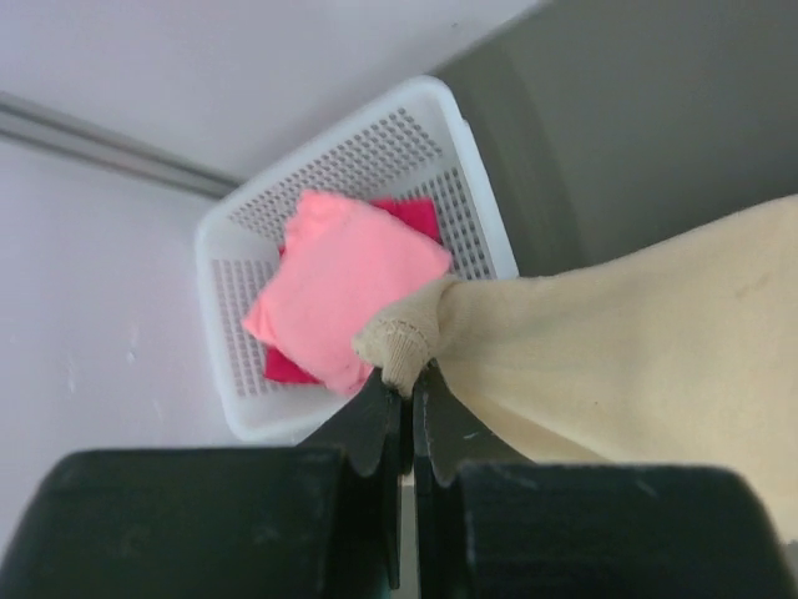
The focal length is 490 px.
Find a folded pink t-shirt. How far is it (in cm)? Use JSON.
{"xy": [343, 287], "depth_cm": 52.0}
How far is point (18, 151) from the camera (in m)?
0.434
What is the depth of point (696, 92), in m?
0.415
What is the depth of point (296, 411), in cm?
50.9
